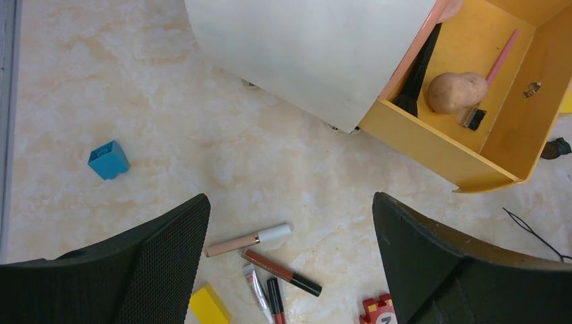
Input: Measure the sideways offset of the black brush near 406,100 from the jaws. (in cm) Return JSON. Use signs: + is right.
Output: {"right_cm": 11.2}
Input: How far is the pink brush near 499,62 from the end effector fingertips? (in cm) Return JSON.
Output: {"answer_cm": 29.7}
Input: Say whether the arm needs to shift left or right to align with the yellow drawer near 515,121. Return JSON.
Output: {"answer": "right"}
Input: Is the blue block near 108,162 positioned to the left or right of the gripper in this frame? Return JSON.
Output: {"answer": "left"}
